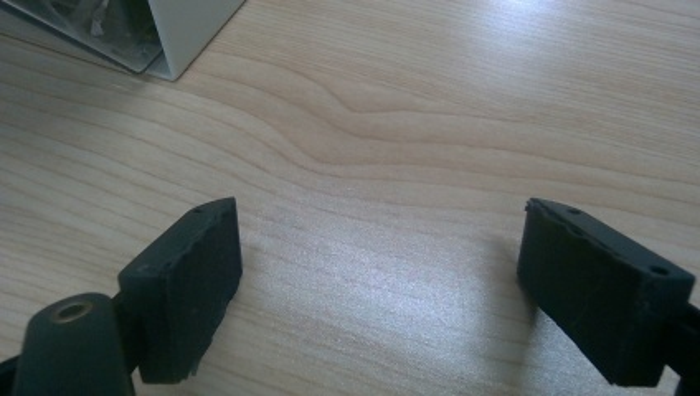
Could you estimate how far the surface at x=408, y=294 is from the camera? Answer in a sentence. The depth is 10.3 centimeters.
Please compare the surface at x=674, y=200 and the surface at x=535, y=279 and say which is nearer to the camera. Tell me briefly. The surface at x=535, y=279, I think.
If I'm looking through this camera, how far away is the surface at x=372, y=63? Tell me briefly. 14.4 centimeters from the camera.
